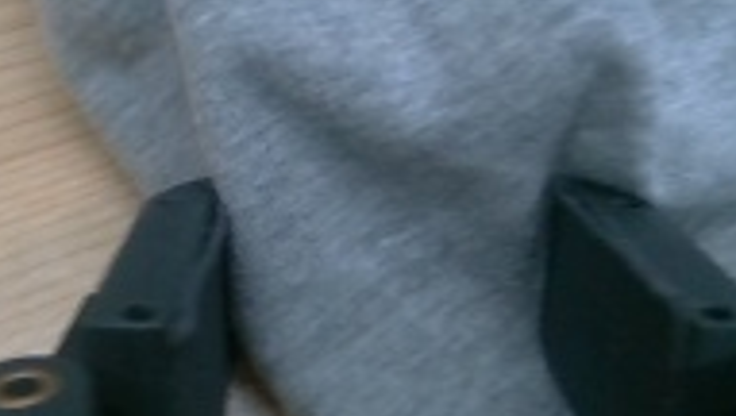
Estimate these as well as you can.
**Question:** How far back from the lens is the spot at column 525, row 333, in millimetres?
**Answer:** ~95 millimetres

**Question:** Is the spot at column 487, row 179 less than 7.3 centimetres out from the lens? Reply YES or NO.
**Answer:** NO

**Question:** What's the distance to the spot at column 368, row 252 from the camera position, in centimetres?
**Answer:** ~9.2 centimetres

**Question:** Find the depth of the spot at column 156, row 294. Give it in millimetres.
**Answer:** ~74 millimetres

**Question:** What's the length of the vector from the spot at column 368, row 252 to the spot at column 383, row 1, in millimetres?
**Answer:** ~29 millimetres

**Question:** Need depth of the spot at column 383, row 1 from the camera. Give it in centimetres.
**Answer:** ~9.5 centimetres

